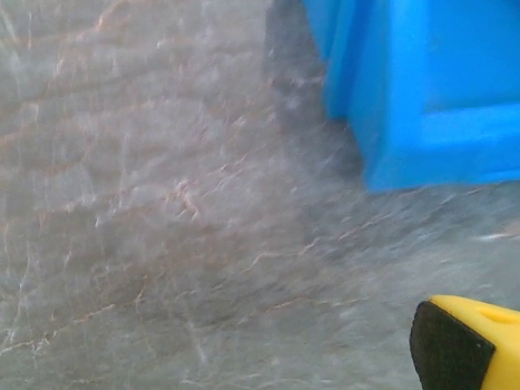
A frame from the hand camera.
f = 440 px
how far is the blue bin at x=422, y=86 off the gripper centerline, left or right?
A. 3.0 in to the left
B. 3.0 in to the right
B

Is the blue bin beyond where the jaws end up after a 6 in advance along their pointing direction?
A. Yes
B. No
B

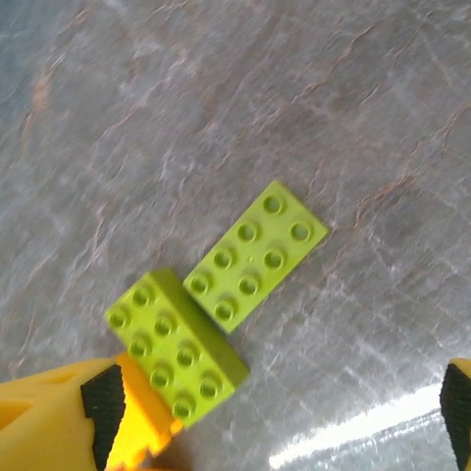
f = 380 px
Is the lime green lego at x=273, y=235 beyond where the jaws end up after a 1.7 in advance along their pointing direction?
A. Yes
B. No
A

